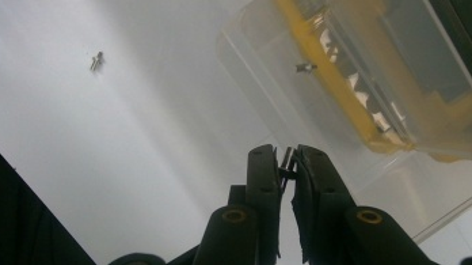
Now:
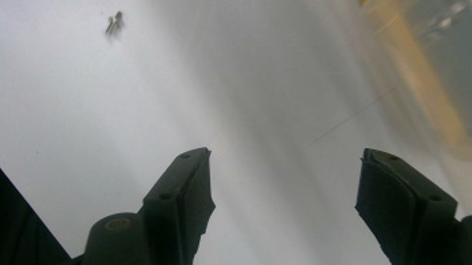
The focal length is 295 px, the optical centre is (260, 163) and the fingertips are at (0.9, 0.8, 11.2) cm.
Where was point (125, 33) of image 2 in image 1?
[105, 68]
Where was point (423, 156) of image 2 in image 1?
[351, 150]
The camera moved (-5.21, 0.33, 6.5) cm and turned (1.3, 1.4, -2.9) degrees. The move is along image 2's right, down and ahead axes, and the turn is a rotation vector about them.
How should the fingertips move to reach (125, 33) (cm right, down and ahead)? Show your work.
In image 1: (105, 68)
Lens distortion: small
Without the rotation = (105, 68) rotated by (-1.3, -1.4, 2.9) degrees = (102, 66)
Parallax in y = 66 - 33 = 33 px
Pixels from centre = 66 - 163 = -97 px
Depth = (focal length × move down - pixels from centre × move ahead) / parallax = (295 × 0.33 - (-97) × 6.5) / 33 = (97.35 - (-630.5)) / 33 = 727.85 / 33 = 22.1 cm
Right of the camera ≈ -10.2 cm
Down from the camera ≈ -9.8 cm
From the fingertips = (right, down, depth) - fingertips = (-10.2, -9.8, 22.1) - (0.9, 0.8, 11.2) = (-11.1, -10.6, 10.9) cm
Would the fingertips close on that exact spot? no
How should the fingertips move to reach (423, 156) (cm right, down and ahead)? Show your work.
In image 1: (351, 150)
Lens distortion: small
Without the rotation = (351, 150) rotated by (-1.3, -1.4, 2.9) degrees = (343, 161)
Parallax in x = 343 - 423 = -80 px
Pixels from centre = 343 - 260 = 83 px
Depth = (focal length × move right - pixels from centre × move ahead) / parallax = (295 × (-5.21) - 83 × 6.5) / (-80) = (-1536.95 - 539.5) / (-80) = -2076.45 / (-80) = 26.0 cm
Right of the camera = (x - centre x) × depth / focal length = (423 - 260) × 26.0 / 295 = 14.4 cm
Down from the camera = (y - centre y) × depth / focal length = (156 - 163) × 26.0 / 295 = -0.6 cm
From the fingertips = (right, down, depth) - fingertips = (14.4, -0.6, 26.0) - (0.9, 0.8, 11.2) = (13.5, -1.4, 14.8) cm
Would the fingertips close on that exact spot? no
